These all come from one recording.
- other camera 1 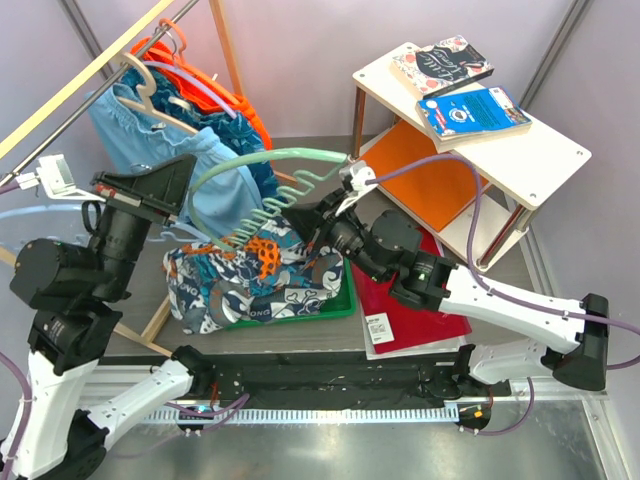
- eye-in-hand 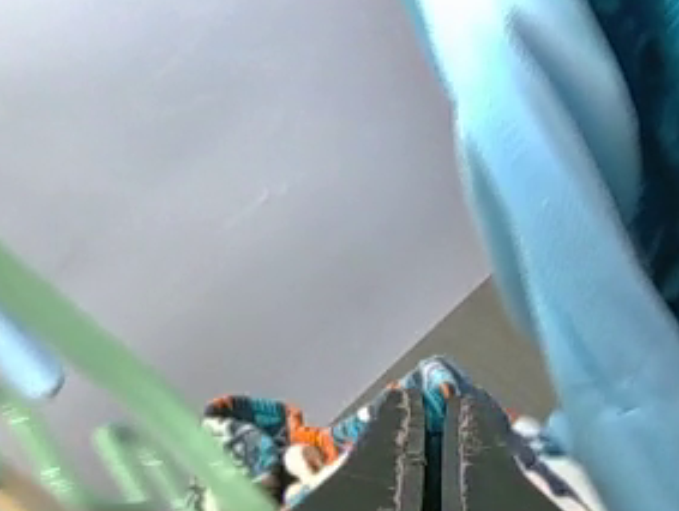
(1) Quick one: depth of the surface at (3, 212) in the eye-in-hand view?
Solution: 25 in
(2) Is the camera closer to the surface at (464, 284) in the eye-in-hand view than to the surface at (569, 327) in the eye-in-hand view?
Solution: no
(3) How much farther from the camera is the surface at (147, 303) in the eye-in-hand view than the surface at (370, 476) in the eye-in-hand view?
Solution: 24 in
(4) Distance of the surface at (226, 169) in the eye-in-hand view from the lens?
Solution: 28 in
